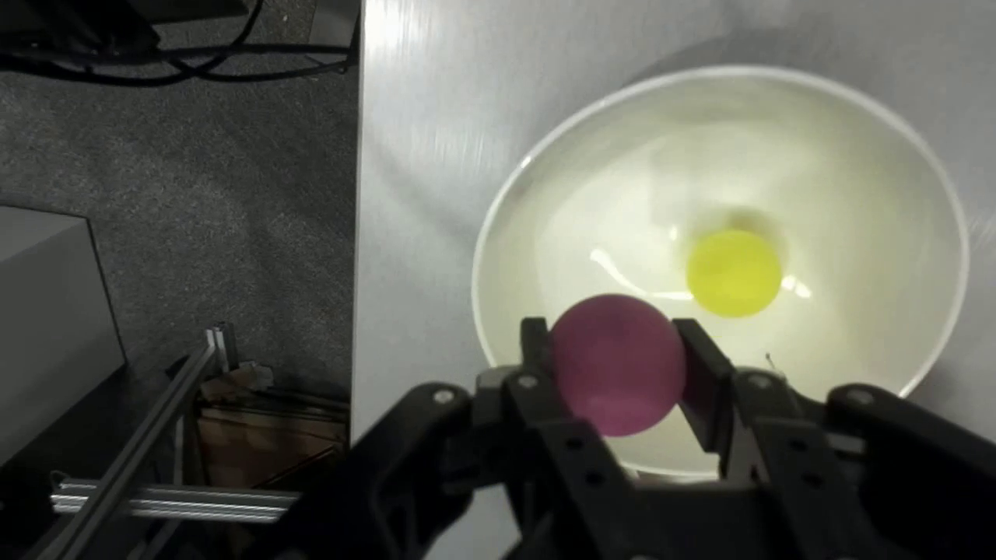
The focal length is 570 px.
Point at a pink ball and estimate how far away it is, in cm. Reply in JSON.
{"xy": [618, 381], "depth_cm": 14.9}
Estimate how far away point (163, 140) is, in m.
1.153
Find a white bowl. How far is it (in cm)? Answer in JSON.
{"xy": [864, 233], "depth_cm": 22.8}
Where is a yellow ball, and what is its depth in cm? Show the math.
Location: (734, 274)
Endpoints: (734, 229), (734, 317)
Size in the image = 317 - 229 = 88 px
Physical size ≈ 3.9 cm
Depth = focal length * physical size / size in the image = 570 * 3.9 / 88 = 25.3 cm
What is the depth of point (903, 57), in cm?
23.4
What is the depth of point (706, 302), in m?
0.256
